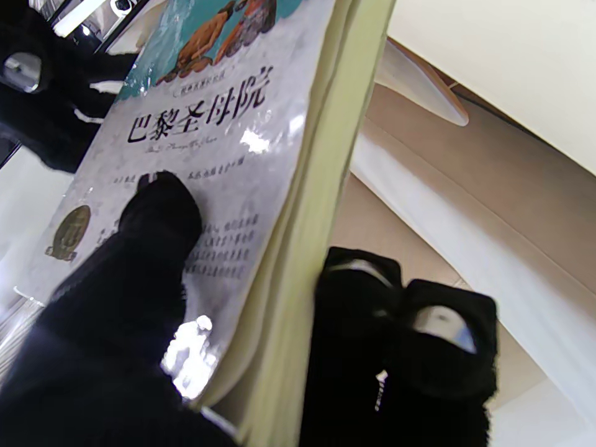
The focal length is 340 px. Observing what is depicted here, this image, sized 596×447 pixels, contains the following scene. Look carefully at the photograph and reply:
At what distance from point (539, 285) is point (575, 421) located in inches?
5.67

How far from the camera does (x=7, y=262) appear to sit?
2.430 feet

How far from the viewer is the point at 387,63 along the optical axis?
1.802ft

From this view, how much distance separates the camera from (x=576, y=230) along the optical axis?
40.2cm

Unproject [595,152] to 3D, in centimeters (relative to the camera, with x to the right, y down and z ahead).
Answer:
(28.4, -6.8, 37.3)

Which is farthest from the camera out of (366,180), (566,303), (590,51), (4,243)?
(4,243)

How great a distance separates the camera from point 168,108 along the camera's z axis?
141 mm

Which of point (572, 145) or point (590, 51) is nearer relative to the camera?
point (590, 51)

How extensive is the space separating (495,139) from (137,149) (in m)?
0.456

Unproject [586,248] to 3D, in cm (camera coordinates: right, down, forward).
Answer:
(29.3, 2.6, 39.5)

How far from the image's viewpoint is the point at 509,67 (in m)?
0.381

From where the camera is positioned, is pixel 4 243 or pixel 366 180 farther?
pixel 4 243

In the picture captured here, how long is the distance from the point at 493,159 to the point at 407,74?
176mm

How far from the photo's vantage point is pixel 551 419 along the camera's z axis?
39.5 cm

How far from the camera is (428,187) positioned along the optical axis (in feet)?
1.520

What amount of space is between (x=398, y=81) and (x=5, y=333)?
3.033 ft

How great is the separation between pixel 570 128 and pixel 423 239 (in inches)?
7.03

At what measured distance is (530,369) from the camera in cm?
41.0

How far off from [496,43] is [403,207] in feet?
0.647

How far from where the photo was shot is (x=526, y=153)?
0.447m

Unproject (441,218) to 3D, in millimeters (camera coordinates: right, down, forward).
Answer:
(173, -5, 447)

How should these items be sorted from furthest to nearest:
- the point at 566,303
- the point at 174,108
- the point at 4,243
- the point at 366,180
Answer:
the point at 4,243
the point at 366,180
the point at 566,303
the point at 174,108

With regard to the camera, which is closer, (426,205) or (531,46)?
(531,46)
